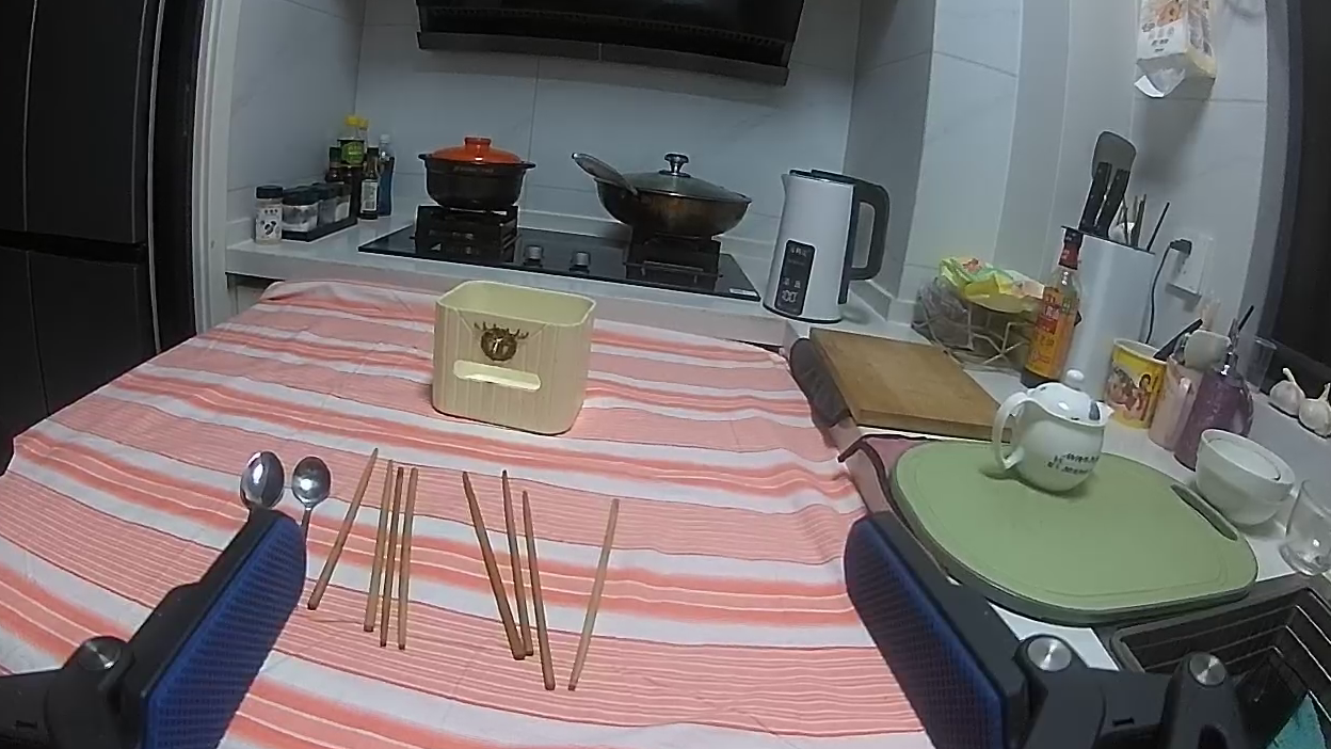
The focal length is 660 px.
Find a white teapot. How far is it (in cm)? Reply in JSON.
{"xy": [1054, 426], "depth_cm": 46.5}
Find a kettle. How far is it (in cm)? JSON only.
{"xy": [811, 271], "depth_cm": 101.5}
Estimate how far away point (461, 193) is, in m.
1.312
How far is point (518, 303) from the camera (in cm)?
79.3
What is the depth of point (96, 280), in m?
1.112
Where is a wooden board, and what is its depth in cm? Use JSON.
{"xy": [905, 387], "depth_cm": 71.3}
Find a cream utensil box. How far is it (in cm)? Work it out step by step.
Location: (509, 348)
Opposite edges: (433, 344), (587, 368)
Size in pixels = sqrt((587 - 433)^2 + (368 - 344)^2) = 156 px
Physical size ≈ 16.8 cm
Depth = focal length * physical size / size in pixels = 660 * 16.8 / 156 = 71.1 cm
